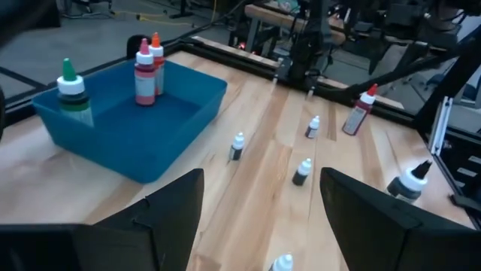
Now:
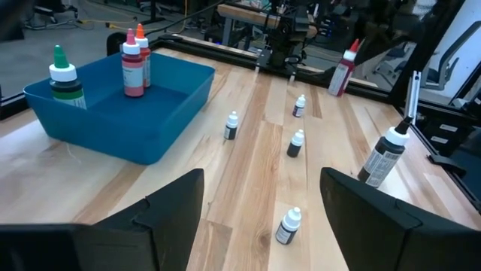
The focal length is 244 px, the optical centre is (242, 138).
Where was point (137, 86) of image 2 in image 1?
[148, 96]
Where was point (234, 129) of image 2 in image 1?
[240, 150]
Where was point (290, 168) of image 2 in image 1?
[293, 197]
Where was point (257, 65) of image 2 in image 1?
[275, 77]
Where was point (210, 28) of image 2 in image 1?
[237, 27]
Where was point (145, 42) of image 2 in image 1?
[160, 51]
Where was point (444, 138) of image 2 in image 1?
[473, 170]
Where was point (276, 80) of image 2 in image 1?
[293, 93]
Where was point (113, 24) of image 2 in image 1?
[144, 16]
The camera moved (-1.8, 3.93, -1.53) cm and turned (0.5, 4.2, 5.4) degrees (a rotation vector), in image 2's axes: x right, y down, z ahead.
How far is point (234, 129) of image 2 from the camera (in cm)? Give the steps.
In image 1: (240, 150)
Lens distortion: small
Without the rotation = (240, 150) rotated by (-0.5, -4.2, -5.4) degrees = (223, 153)
Shift in y = 153 - 129 = 24 px
Pixels from centre = 153 - 138 = 15 px
Depth = (focal length × move down - pixels from centre × move ahead) / shift = (244 × 3.93 - 15 × (-1.53)) / 24 = (958.92 - (-22.95)) / 24 = 981.87 / 24 = 40.9 cm
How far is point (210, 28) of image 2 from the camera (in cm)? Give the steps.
In image 1: (237, 27)
Lens distortion: small
Without the rotation = (237, 27) rotated by (-0.5, -4.2, -5.4) degrees = (209, 31)
Shift in y = 31 - 28 = 3 px, too small to triangulate
Depth by eye ≈ 325.0 cm
